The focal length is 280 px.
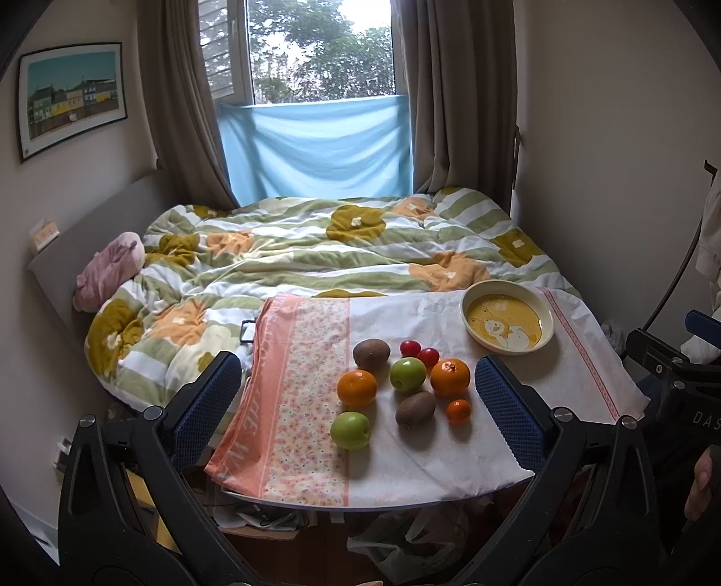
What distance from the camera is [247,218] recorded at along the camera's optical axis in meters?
1.364

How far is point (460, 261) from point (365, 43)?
1.336m

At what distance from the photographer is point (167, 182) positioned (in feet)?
4.371

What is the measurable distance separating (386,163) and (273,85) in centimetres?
85.4

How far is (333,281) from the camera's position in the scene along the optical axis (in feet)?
3.085

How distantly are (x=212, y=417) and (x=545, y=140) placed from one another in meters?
1.538

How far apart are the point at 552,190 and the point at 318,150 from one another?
1.317 meters

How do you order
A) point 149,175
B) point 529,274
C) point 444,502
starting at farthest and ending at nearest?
point 149,175 > point 529,274 > point 444,502

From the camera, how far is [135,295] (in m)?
0.787

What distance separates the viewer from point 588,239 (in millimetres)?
850

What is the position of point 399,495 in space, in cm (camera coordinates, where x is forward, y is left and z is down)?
(26.0, -4.9, 27.1)

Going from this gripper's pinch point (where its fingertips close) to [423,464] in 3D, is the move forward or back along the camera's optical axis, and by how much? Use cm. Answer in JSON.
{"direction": "forward", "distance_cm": 16.7}

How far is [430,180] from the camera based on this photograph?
55.49 inches

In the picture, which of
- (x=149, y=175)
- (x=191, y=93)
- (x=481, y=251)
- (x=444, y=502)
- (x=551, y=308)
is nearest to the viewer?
(x=444, y=502)

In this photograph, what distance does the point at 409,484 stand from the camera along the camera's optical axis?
274mm

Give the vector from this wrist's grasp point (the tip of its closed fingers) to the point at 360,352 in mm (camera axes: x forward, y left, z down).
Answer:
(292, -2, 86)

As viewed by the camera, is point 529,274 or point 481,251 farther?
point 481,251

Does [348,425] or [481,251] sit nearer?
[348,425]

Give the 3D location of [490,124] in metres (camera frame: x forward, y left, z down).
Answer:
(1.223, -0.717, -0.826)

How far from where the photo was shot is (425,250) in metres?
1.010

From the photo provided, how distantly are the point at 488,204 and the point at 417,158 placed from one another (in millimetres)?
464

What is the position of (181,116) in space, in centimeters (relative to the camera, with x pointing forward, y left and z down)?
(112.7, 99.9, -89.5)

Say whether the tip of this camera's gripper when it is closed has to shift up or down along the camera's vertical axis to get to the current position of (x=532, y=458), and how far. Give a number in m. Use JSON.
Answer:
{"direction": "down", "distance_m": 0.023}

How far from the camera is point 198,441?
71 millimetres

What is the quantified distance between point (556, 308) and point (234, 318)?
905mm

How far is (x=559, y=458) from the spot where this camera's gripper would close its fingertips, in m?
0.101

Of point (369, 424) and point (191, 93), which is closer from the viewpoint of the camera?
point (369, 424)
